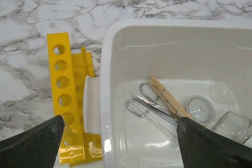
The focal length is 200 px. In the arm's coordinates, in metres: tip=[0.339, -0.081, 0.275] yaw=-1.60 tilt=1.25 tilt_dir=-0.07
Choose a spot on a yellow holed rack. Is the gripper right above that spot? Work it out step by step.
Yellow holed rack: at (63, 100)
Going straight down, the gripper lands at: (114, 139)
Gap right in the picture: about -0.082 m
Gap up in the picture: about 0.076 m
Picture right, in the arm's axes = (cos(yaw), sin(yaw)) = (cos(-1.60), sin(-1.60)) = (-0.029, -1.000)
Picture up, in the arm's axes = (-sin(yaw), cos(yaw)) = (1.000, -0.029)
Move = gap right * picture right + gap up * picture up = -0.082 * (-0.029, -1.000) + 0.076 * (1.000, -0.029) = (0.078, 0.080) m
Goal = tip + move = (0.339, -0.081) + (0.078, 0.080) = (0.417, -0.001) m
Length of the move = sqrt(0.078^2 + 0.080^2) = 0.112 m
Lined up (within 0.02 m)? 0.112 >= 0.02, so no
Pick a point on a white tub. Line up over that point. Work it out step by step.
White tub: at (108, 50)
Going straight down, the gripper lands at: (114, 139)
Gap right in the picture: about -0.011 m
Gap up in the picture: about 0.116 m
Picture right, in the arm's axes = (cos(yaw), sin(yaw)) = (cos(-1.60), sin(-1.60)) = (-0.029, -1.000)
Picture up, in the arm's axes = (-sin(yaw), cos(yaw)) = (1.000, -0.029)
Move = gap right * picture right + gap up * picture up = -0.011 * (-0.029, -1.000) + 0.116 * (1.000, -0.029) = (0.116, 0.008) m
Goal = tip + move = (0.339, -0.081) + (0.116, 0.008) = (0.455, -0.073) m
Length of the move = sqrt(0.116^2 + 0.008^2) = 0.116 m
Lined up already (within 0.02 m)? 0.116 >= 0.02, so no
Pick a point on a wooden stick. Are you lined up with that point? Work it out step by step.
Wooden stick: at (168, 100)
Going straight down, the gripper lands at: (114, 139)
Gap right in the picture: about 0.116 m
Gap up in the picture: about 0.106 m
Picture right, in the arm's axes = (cos(yaw), sin(yaw)) = (cos(-1.60), sin(-1.60)) = (-0.029, -1.000)
Picture up, in the arm's axes = (-sin(yaw), cos(yaw)) = (1.000, -0.029)
Move = gap right * picture right + gap up * picture up = 0.116 * (-0.029, -1.000) + 0.106 * (1.000, -0.029) = (0.103, -0.119) m
Goal = tip + move = (0.339, -0.081) + (0.103, -0.119) = (0.442, -0.200) m
Length of the move = sqrt(0.103^2 + (-0.119)^2) = 0.157 m
Lined up (within 0.02 m)? 0.157 >= 0.02, so no
